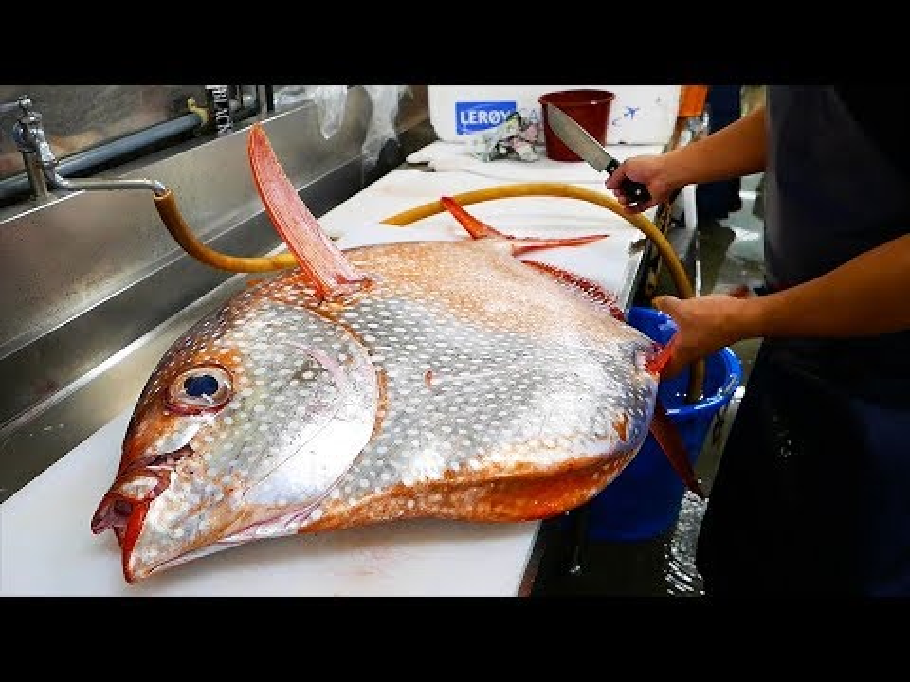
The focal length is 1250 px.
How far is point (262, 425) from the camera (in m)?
1.714
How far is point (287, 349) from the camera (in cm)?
180.3
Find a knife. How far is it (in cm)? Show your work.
Location: (592, 150)
Edges: (546, 108), (649, 199)
Span in the image = √((649 − 546)² + (199 − 108)²) = 137 px
True span ≈ 28.2 cm
Distance = focal length × true span ÷ span in the image = 1250 × 28.2 ÷ 137 = 257.3 cm
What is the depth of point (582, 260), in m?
2.473
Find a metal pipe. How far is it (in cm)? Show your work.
Location: (103, 184)
Edges: (44, 175), (165, 188)
Span in the image = √((165 − 44)² + (188 − 175)²) = 122 px
True span ≈ 21.7 cm
Distance = focal length × true span ÷ span in the image = 1250 × 21.7 ÷ 122 = 222.3 cm
